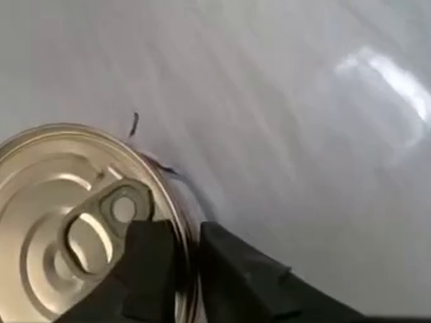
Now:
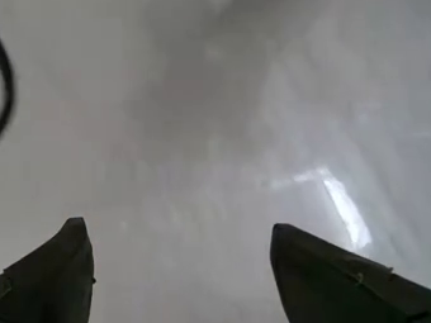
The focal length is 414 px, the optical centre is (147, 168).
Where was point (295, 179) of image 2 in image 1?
moved
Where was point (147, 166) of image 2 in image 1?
hidden
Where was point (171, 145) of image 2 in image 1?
hidden
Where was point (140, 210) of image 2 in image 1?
out of view
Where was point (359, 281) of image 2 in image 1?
on the gripper
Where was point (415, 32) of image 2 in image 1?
out of view
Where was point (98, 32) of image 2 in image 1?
out of view
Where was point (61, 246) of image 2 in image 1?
on the gripper
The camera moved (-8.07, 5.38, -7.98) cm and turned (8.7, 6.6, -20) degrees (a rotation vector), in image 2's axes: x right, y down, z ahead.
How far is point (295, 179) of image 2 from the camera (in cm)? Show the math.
In image 1: it moved, so can't triangulate
Depth by eye ≈ 21.4 cm
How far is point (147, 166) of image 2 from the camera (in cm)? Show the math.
In image 1: hidden, so can't triangulate
Depth by eye ≈ 23.8 cm
